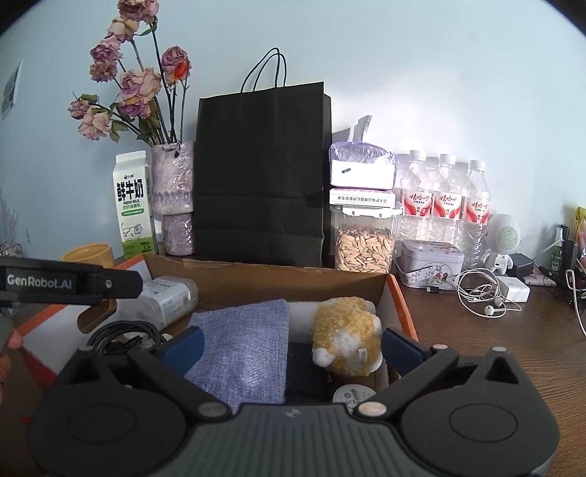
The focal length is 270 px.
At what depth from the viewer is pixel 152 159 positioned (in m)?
0.477

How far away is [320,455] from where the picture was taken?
0.138ft

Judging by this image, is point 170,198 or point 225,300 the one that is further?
point 170,198

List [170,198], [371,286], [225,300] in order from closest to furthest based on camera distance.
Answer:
[371,286] → [225,300] → [170,198]

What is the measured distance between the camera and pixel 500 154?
0.409m

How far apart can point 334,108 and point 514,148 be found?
1.304 feet

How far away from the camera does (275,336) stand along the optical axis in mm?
214

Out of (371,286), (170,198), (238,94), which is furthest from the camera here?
(170,198)

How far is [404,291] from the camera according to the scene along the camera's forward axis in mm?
406

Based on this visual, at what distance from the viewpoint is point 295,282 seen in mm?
310

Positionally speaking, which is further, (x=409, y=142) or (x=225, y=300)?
(x=409, y=142)

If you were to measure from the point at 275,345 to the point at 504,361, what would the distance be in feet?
0.537

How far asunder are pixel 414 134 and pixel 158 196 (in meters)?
0.526

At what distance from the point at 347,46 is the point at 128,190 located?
0.534 m

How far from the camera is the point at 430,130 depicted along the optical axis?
0.439m

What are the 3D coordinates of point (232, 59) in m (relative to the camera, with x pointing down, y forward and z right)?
(-0.459, 0.473, -0.137)

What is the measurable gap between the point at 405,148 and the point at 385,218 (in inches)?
7.07

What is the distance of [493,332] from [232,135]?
523mm

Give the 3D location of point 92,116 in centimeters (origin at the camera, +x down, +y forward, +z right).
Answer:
(-29.9, 37.3, -40.4)

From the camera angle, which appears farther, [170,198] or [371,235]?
[170,198]

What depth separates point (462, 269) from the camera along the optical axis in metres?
0.445

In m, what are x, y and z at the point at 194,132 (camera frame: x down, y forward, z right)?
(-0.312, 0.558, -0.234)

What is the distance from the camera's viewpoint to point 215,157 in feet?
1.527
